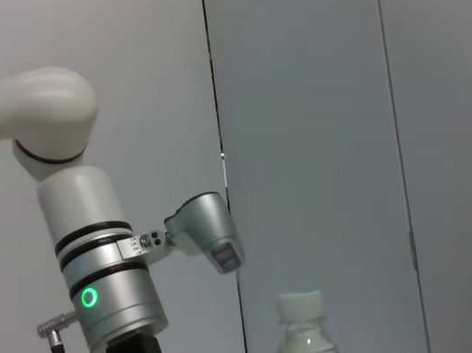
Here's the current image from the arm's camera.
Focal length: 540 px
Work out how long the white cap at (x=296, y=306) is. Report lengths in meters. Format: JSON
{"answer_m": 0.030}
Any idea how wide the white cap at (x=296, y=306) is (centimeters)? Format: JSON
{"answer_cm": 1.9}
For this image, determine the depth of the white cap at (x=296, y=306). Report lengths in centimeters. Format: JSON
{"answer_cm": 35.8}
